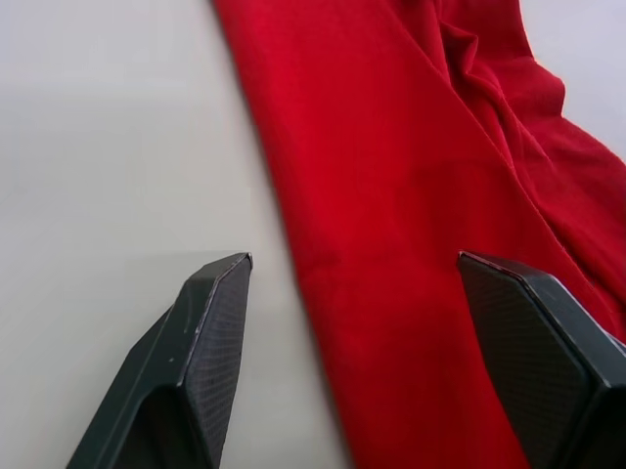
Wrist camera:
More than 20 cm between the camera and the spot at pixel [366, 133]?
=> No.
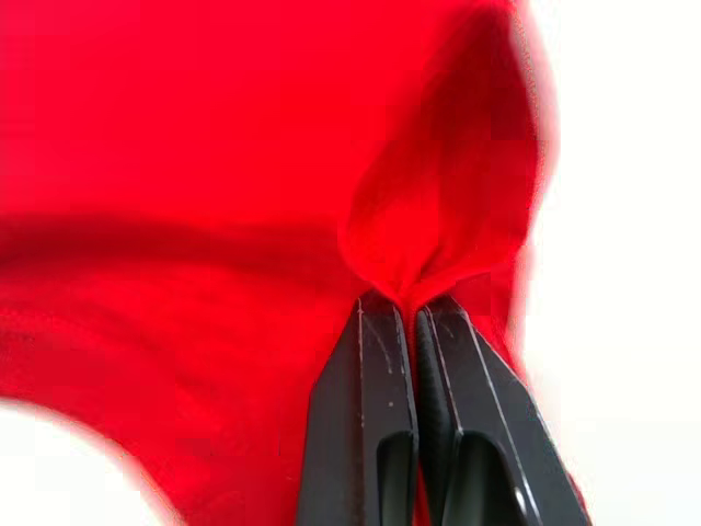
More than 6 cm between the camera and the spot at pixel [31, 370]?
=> Yes.
